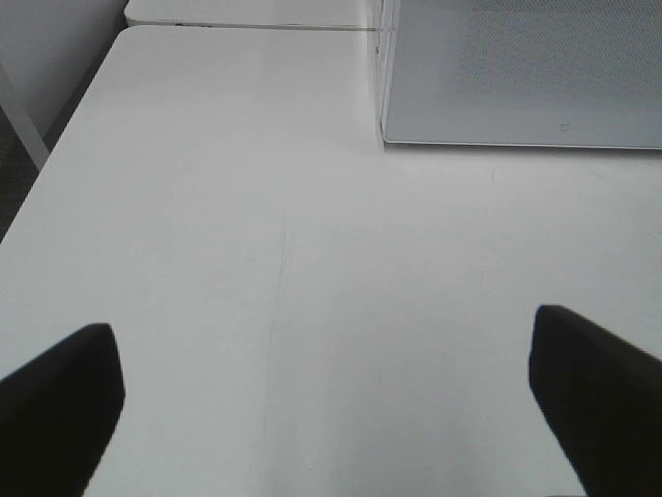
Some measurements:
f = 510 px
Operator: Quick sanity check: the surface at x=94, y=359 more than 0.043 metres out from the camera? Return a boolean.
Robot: true
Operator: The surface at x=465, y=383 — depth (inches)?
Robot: 15 inches
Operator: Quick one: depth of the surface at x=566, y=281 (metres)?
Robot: 0.43 metres
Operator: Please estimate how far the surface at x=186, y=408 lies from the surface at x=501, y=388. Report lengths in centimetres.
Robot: 23 centimetres
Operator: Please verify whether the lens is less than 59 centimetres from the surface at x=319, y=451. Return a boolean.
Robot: true
